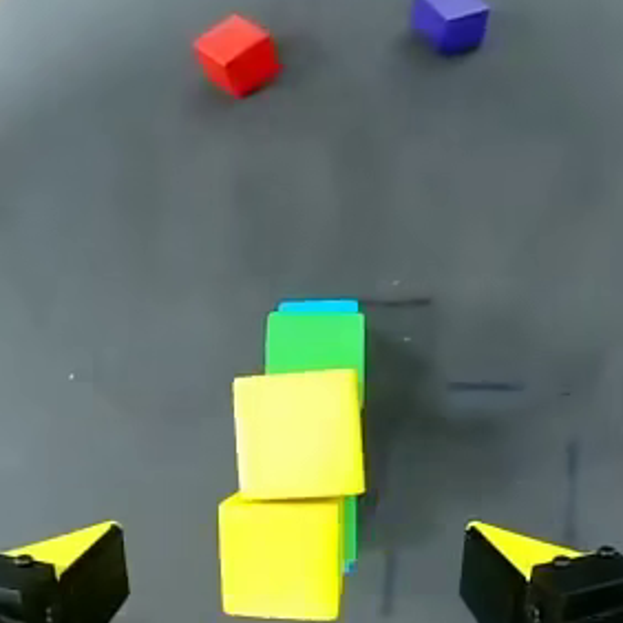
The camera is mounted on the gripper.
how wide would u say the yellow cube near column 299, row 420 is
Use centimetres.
~3.0 centimetres
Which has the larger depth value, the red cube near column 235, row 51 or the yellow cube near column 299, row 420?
the red cube
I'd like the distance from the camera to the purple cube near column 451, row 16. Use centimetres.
~18.4 centimetres
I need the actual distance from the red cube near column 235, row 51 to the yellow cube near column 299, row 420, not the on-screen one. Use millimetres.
~195 millimetres
